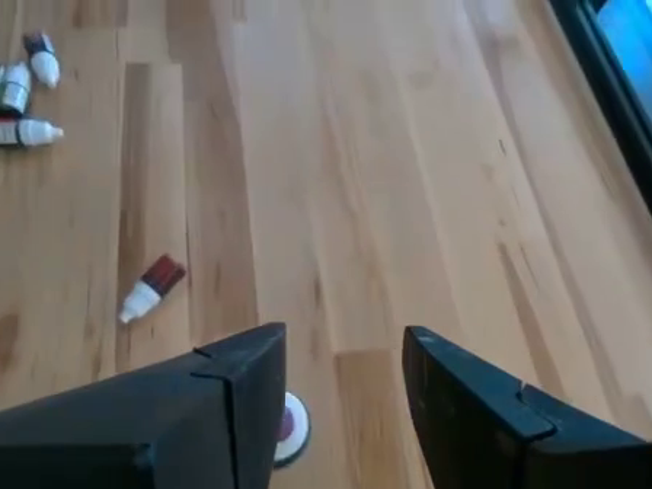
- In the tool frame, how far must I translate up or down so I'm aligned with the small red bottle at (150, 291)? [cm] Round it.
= 6 down
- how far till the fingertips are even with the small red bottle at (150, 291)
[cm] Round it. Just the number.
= 16
